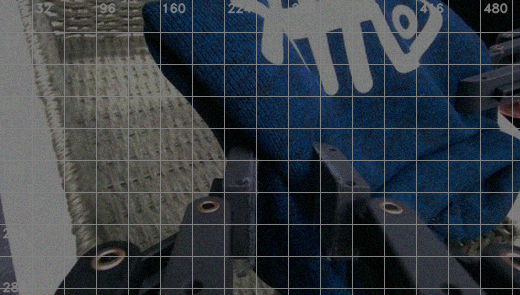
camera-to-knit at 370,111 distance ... 15 centimetres.
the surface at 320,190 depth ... 9 centimetres.
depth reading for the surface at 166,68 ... 10 centimetres.
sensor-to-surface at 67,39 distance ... 30 centimetres.
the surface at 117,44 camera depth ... 32 centimetres.
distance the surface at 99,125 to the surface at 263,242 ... 22 centimetres.
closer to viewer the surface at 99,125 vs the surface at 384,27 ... The surface at 384,27.
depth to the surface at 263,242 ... 10 centimetres.
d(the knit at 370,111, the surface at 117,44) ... 31 centimetres.
